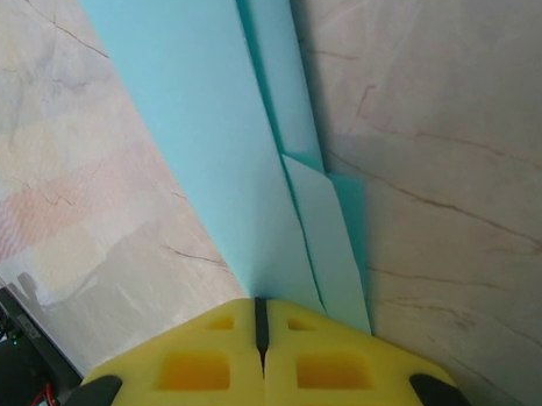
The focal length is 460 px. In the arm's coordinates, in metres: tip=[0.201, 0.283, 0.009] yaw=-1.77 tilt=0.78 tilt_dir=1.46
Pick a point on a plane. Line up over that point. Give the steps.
Plane: at (195, 70)
Spot straight below the gripper: (274, 316)
Error right in the image: about -0.015 m
Error up in the image: about 0.050 m
Image right, in the arm's axes = (cos(yaw), sin(yaw)) = (cos(-1.77), sin(-1.77)) = (-0.198, -0.980)
Image up, in the arm's axes = (-sin(yaw), cos(yaw)) = (0.980, -0.198)
Move = error right * image right + error up * image up = -0.015 * (-0.198, -0.980) + 0.050 * (0.980, -0.198) = (0.052, 0.005) m
New position = tip + move = (0.201, 0.283) + (0.052, 0.005) = (0.253, 0.288) m
Distance to move = sqrt(0.052^2 + 0.005^2) = 0.052 m
Lined up before the move (within 0.02 m)? 0.052 >= 0.02, so no
